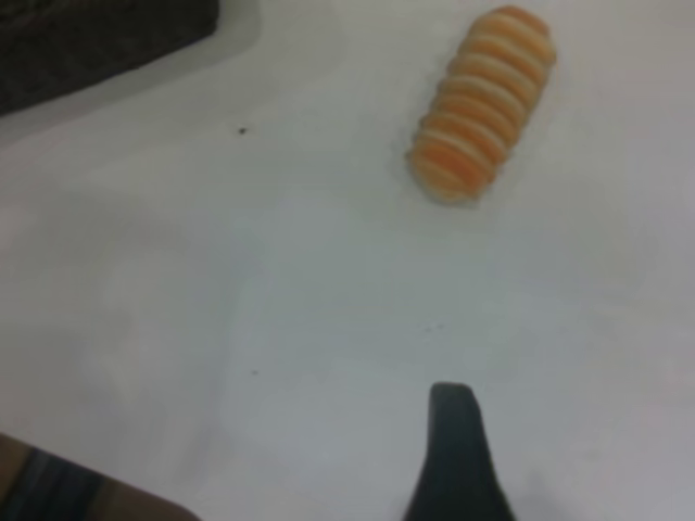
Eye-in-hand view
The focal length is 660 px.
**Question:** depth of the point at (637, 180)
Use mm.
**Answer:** That's 448 millimetres.

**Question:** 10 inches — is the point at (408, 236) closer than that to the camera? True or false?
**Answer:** false

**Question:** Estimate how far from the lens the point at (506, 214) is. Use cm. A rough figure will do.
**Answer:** Around 44 centimetres.

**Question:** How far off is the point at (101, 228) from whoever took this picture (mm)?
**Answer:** Roughly 452 millimetres.

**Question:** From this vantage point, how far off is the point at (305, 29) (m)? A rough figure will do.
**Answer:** 0.50 metres or so.

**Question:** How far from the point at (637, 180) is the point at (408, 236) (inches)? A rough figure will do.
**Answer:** My estimate is 6 inches.

